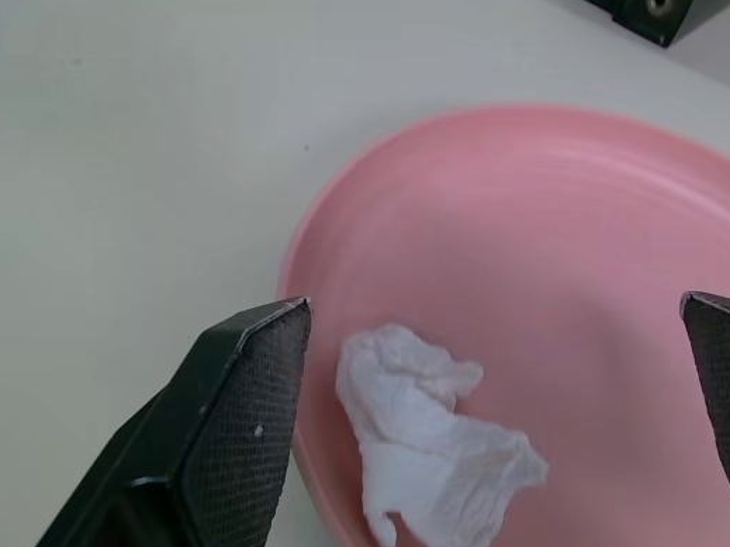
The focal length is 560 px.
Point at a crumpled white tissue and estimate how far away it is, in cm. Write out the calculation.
Pixel: (425, 449)
Edge pixels: (350, 338), (490, 544)
Apparent span = sqrt((490 - 350)^2 + (544 - 338)^2) = 249 px
Physical span ≈ 6.2 cm
Distance = focal length * physical span / apparent span = 560 * 6.2 / 249 = 13.9 cm
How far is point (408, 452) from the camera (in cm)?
13.4
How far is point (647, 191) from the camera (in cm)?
23.2
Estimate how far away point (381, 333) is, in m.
0.157
